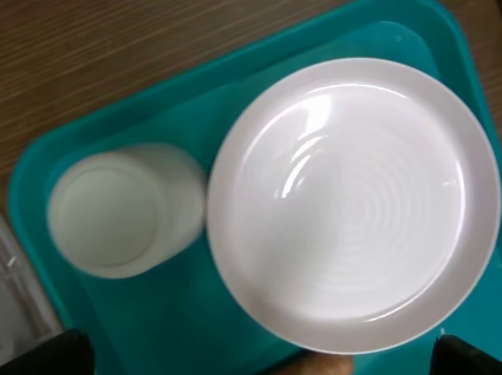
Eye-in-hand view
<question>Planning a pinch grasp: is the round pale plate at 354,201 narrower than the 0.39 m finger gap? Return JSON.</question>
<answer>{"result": true}</answer>
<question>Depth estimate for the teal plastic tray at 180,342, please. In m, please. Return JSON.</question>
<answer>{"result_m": 0.265}</answer>
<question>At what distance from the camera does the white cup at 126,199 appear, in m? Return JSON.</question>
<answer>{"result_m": 0.168}</answer>
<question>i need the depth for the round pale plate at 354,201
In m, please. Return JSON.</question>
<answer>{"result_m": 0.254}</answer>
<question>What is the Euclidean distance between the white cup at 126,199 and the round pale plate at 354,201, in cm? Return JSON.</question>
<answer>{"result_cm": 14.8}</answer>
